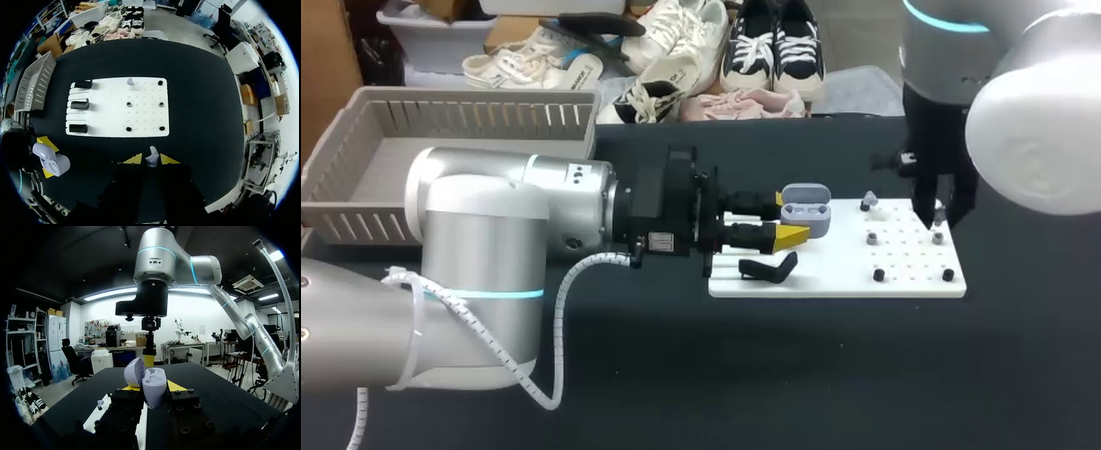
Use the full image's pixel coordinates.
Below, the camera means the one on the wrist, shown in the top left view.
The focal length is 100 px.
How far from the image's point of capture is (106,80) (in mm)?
241

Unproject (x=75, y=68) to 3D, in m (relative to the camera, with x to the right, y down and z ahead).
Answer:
(-0.272, -0.174, 0.239)

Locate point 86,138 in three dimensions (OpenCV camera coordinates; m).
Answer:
(-0.178, 0.059, 0.223)

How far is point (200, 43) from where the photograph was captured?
1316mm

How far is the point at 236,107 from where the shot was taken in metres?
0.305

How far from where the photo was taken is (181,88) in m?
0.274

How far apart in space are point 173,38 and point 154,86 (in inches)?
64.97

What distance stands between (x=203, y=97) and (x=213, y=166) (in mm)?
238

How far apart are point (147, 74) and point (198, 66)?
194 millimetres

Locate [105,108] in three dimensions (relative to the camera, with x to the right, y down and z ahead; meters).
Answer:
(-0.117, -0.022, 0.233)

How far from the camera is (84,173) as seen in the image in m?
0.209

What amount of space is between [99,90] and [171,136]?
232 millimetres

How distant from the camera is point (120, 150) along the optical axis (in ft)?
0.765

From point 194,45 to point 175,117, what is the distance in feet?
5.832

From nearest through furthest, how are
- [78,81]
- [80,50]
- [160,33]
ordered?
[78,81], [80,50], [160,33]

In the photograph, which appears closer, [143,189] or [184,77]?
[143,189]

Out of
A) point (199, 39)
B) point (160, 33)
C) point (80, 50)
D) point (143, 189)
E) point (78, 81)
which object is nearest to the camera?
point (78, 81)

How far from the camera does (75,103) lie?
0.197 meters

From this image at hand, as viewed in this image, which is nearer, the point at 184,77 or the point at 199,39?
the point at 184,77

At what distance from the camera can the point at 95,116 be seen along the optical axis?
227 millimetres

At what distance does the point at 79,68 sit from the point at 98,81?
0.121m

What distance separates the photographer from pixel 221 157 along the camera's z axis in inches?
10.58

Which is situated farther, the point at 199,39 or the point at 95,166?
the point at 199,39
